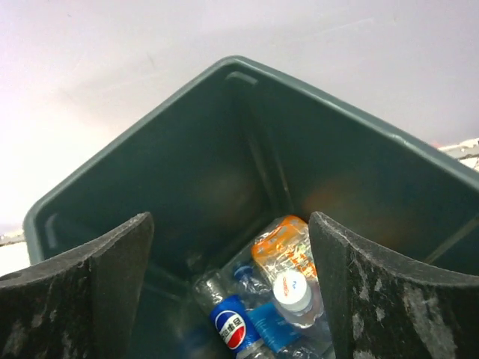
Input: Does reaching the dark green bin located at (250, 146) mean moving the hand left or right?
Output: right
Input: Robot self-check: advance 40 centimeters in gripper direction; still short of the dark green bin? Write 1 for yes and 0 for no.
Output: 0
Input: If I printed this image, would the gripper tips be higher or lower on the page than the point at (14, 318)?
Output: higher
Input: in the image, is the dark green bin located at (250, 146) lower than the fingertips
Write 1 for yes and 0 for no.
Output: 0
